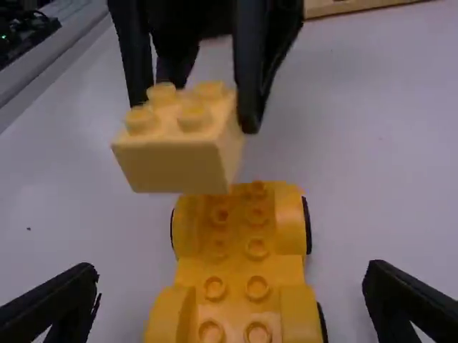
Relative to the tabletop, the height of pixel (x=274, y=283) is 3.0 centimetres.
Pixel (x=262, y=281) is 2.9 centimetres above the tabletop.
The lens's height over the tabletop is 12.7 centimetres.
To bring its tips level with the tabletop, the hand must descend 3.6 centimetres.
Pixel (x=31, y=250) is 0.0 centimetres above the tabletop.
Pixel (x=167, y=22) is 9.0 centimetres above the tabletop.
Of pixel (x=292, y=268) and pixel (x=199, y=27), pixel (x=199, y=27) is higher.
